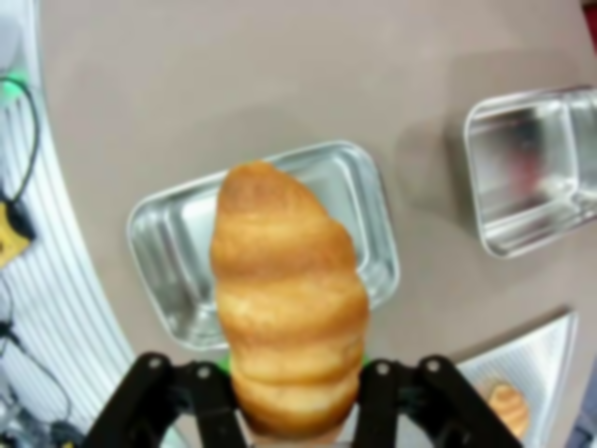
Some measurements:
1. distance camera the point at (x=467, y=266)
around 30.1 cm
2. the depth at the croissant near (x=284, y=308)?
around 9.1 cm
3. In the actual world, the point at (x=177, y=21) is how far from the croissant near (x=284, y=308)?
around 26.9 cm
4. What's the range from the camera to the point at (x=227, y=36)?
around 24.5 cm
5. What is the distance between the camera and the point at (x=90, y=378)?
around 49.2 cm
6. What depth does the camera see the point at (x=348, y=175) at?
around 26.9 cm
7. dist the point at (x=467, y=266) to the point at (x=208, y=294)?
around 24.6 cm
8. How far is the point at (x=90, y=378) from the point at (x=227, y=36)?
around 59.0 cm
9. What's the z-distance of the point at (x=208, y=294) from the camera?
around 28.8 cm
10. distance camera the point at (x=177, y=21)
around 23.8 cm
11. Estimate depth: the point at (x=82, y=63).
around 24.2 cm
